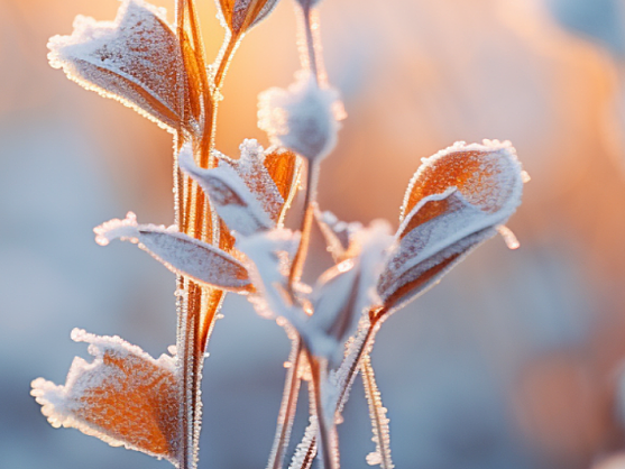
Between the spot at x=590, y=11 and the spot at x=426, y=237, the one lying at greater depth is the spot at x=590, y=11.
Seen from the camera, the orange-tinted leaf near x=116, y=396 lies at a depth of 14.1cm.
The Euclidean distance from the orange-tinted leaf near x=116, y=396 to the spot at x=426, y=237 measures 4.0cm.
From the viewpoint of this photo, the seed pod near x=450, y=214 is 13.6cm away.
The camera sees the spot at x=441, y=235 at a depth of 13.4cm.
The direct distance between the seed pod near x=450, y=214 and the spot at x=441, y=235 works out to 0.3cm.
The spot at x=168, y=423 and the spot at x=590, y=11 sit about 11.0cm from each other.
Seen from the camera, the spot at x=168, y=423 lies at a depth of 14.4cm.
